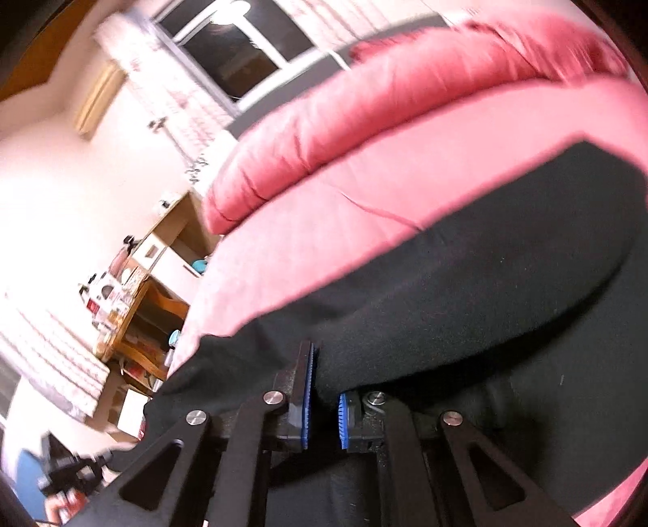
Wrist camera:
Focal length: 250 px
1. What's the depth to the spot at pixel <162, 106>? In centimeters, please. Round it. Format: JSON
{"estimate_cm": 134}
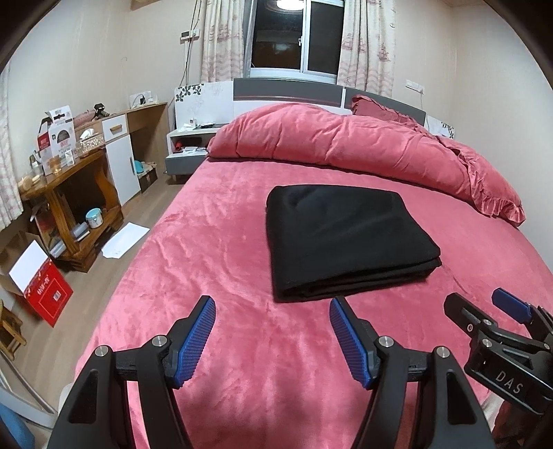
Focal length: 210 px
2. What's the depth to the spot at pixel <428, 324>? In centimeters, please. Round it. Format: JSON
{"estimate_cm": 26}
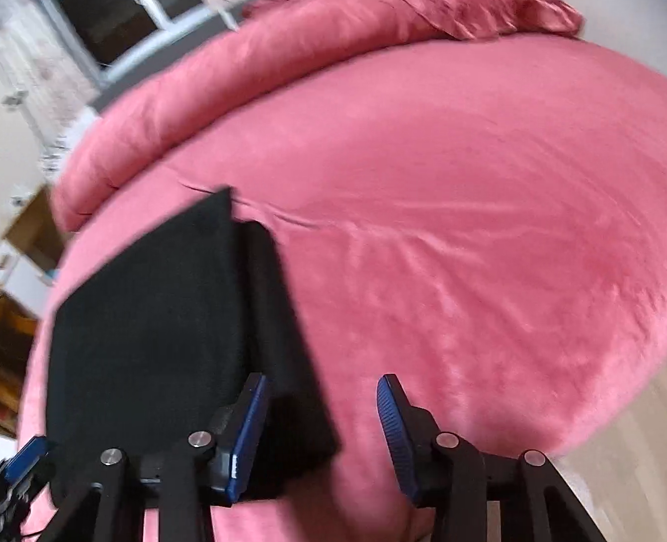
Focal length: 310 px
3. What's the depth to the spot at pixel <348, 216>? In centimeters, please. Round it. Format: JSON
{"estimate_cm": 25}
